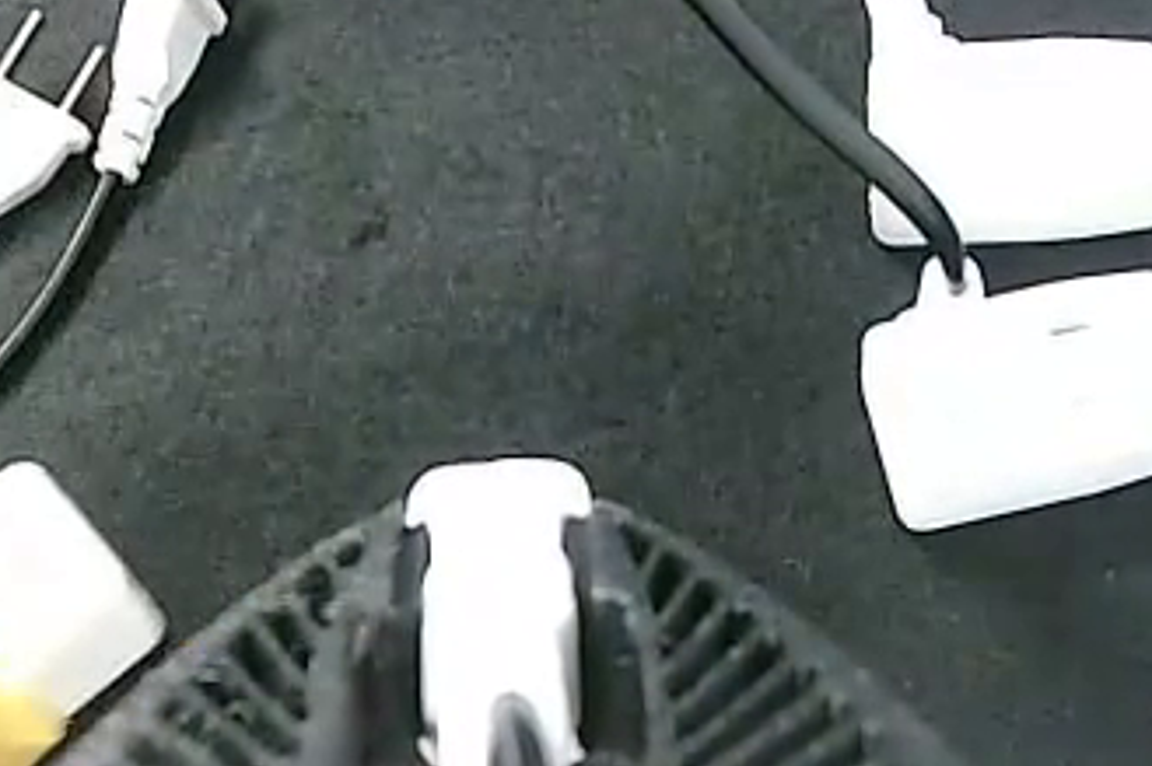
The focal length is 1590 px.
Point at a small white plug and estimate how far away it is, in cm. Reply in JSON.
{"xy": [1073, 386], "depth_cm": 23.5}
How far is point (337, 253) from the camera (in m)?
0.28
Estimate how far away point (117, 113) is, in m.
0.28
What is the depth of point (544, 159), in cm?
28.0
